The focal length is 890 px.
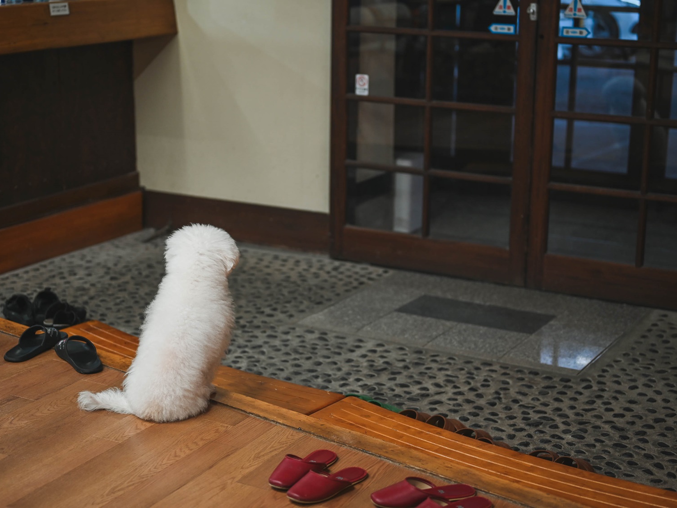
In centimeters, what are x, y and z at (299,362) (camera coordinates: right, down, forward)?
(-15, 43, 357)

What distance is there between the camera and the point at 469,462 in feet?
7.39

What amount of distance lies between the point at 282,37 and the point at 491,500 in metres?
3.28

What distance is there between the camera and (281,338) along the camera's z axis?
3819 mm

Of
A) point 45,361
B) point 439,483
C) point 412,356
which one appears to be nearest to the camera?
point 439,483

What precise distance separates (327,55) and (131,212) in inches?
62.2

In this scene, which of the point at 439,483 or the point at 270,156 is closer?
the point at 439,483

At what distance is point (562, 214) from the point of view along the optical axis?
14.7ft

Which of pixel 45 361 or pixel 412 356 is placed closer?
pixel 45 361

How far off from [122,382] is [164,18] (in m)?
2.91

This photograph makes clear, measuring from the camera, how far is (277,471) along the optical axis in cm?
214

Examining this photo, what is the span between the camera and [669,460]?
113 inches

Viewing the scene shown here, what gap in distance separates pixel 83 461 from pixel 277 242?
2945 millimetres

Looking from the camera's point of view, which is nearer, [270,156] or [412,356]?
[412,356]

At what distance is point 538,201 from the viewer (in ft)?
14.3

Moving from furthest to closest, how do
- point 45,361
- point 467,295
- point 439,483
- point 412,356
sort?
point 467,295 > point 412,356 > point 45,361 > point 439,483

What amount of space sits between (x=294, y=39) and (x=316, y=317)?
159cm

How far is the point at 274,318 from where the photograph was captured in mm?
4069

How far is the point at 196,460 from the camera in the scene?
225 cm

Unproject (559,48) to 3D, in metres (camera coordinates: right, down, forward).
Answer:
(1.03, -0.96, 4.21)

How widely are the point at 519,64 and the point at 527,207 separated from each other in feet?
2.25

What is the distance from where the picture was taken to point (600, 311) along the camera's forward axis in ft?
13.7

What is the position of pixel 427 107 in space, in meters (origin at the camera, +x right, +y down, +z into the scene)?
(0.44, -0.73, 4.47)
